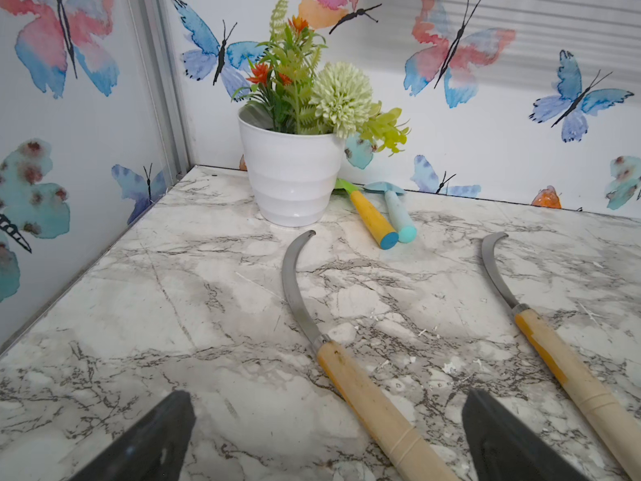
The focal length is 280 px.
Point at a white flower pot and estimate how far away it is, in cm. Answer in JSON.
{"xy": [293, 165], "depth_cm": 28.7}
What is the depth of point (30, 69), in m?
0.259
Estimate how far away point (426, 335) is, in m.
0.249
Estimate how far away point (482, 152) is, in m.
0.477
